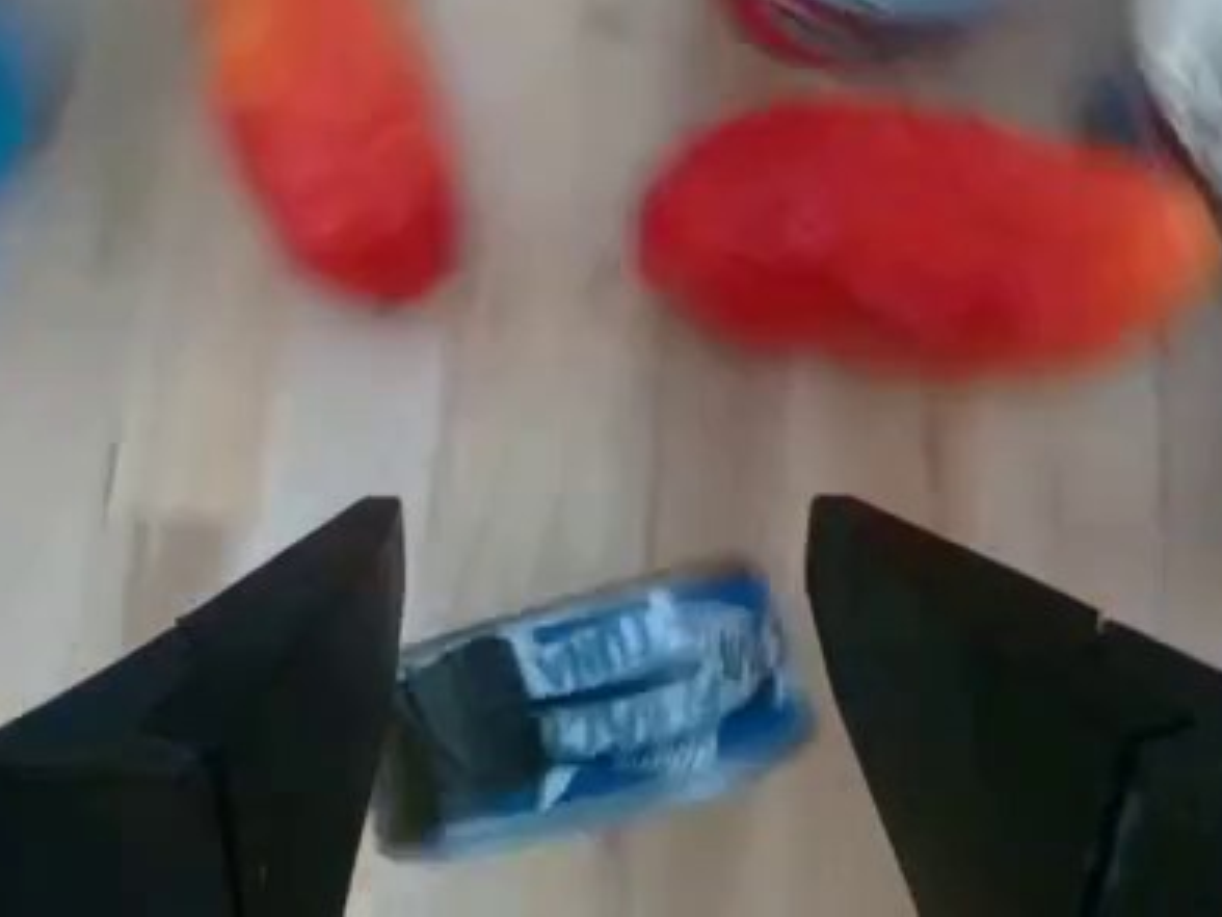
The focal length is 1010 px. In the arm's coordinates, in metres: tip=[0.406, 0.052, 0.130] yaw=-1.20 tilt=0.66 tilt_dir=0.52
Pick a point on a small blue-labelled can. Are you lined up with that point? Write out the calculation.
Small blue-labelled can: at (600, 684)
Going straight down, the gripper lands at: (632, 587)
Gap right in the picture ≈ -0.006 m
Gap up in the picture ≈ -0.015 m
Picture right, in the arm's axes = (cos(yaw), sin(yaw)) = (cos(-1.20), sin(-1.20)) = (0.362, -0.932)
Picture up, in the arm's axes = (-sin(yaw), cos(yaw)) = (0.932, 0.362)
Move = gap right × picture right + gap up × picture up = -0.006 × (0.362, -0.932) + (-0.015) × (0.932, 0.362) = (-0.016, 0.000) m
Goal = tip + move = (0.406, 0.052) + (-0.016, 0.000) = (0.390, 0.052) m
Length of the move = √((-0.016)² + 0.000²) = 0.016 m
Lined up (within 0.02 m)? 0.016 < 0.02, so yes
